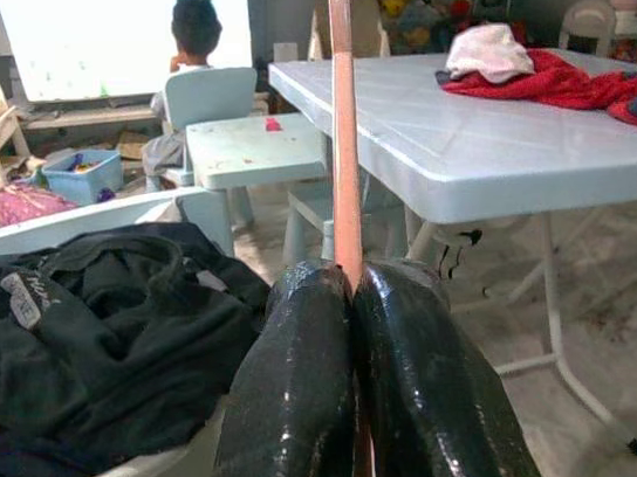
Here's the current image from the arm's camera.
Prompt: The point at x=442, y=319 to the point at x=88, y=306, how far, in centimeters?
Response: 42.3 centimeters

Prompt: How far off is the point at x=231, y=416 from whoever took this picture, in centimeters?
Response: 6.2 centimeters

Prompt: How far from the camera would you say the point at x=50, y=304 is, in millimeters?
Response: 425 millimeters

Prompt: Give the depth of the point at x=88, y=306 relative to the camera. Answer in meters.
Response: 0.422 meters

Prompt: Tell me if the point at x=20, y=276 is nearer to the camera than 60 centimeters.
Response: yes

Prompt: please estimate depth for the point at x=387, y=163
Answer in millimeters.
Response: 525 millimeters

